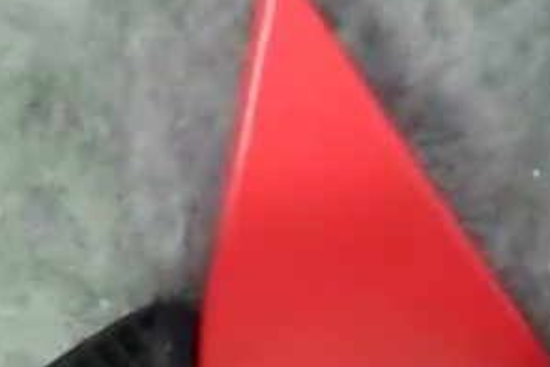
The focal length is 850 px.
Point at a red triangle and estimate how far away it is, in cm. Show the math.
Pixel: (365, 345)
Endpoints: (210, 280), (533, 333)
Apparent size = sqrt((533 - 210)**2 + (333 - 280)**2) = 327 px
Actual size ~ 4.6 cm
Depth = focal length * actual size / apparent size = 850 * 4.6 / 327 = 12.0 cm
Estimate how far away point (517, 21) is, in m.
0.103
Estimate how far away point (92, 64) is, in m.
0.106
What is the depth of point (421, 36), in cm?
10.4
